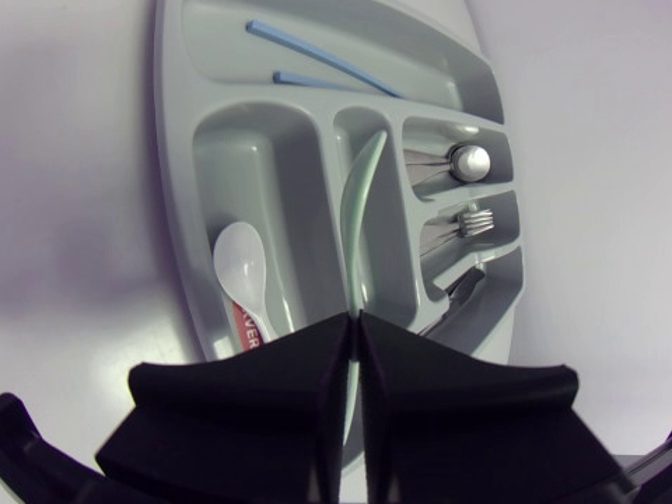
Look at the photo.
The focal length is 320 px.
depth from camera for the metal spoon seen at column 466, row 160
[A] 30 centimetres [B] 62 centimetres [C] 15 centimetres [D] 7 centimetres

[A] 30 centimetres

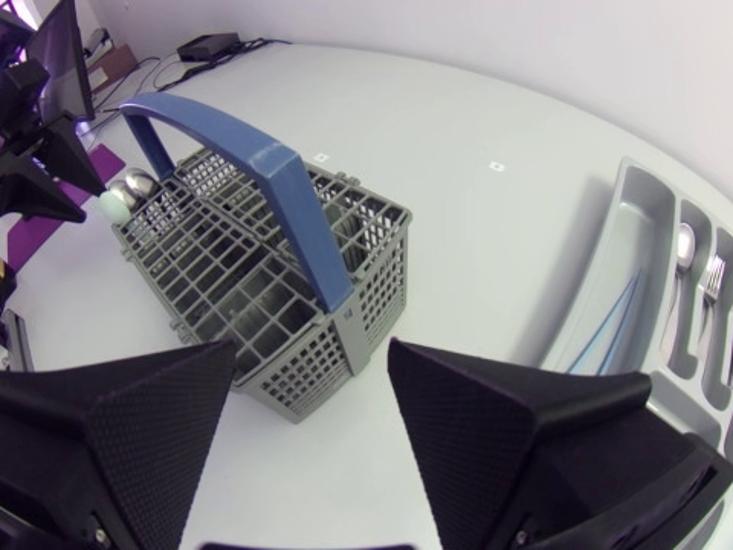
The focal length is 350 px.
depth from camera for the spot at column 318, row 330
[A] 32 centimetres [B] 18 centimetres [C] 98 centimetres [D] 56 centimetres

[B] 18 centimetres

